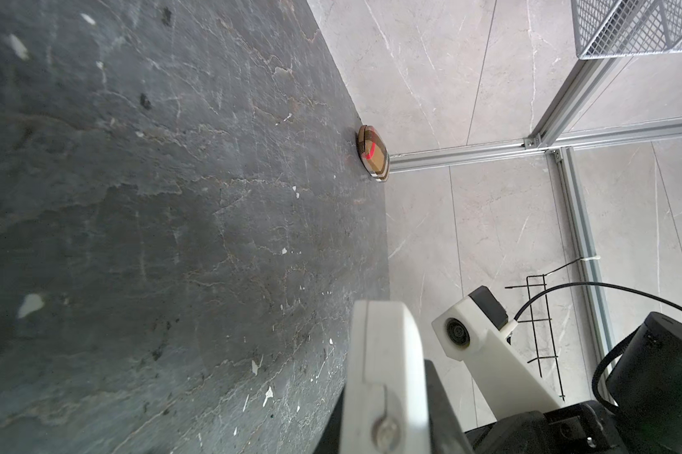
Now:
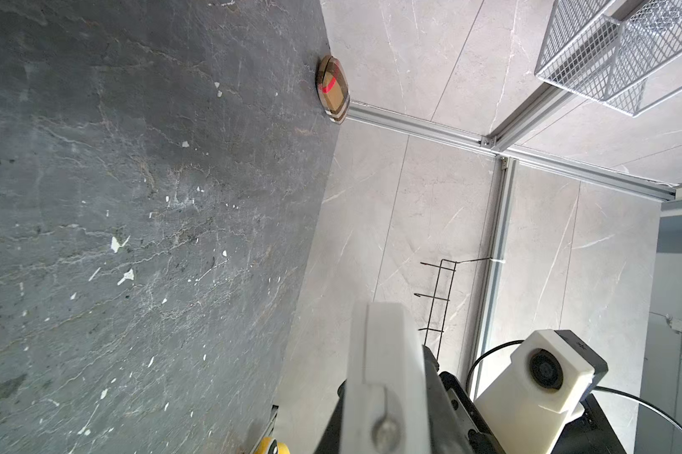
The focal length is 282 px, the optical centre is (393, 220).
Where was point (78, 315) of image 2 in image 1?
[241, 450]
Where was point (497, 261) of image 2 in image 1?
[590, 259]
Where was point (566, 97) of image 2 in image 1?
[609, 65]
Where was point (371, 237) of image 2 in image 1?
[444, 277]
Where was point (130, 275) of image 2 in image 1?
[270, 393]
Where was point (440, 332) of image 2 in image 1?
[553, 357]
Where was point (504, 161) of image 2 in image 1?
[556, 154]
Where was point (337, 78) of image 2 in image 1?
[376, 141]
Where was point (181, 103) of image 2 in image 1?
[274, 216]
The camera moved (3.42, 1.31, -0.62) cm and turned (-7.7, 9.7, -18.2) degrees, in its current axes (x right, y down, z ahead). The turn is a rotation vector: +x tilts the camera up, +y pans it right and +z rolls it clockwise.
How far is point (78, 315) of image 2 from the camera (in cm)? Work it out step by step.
Same point in image 1: (241, 450)
Lens distortion: small, but non-square pixels can throw off triangulation
Estimated depth ~ 15.4 cm
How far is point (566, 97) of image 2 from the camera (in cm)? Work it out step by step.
Same point in image 1: (609, 65)
Lens distortion: small, but non-square pixels can throw off triangulation
Estimated depth ~ 48.4 cm
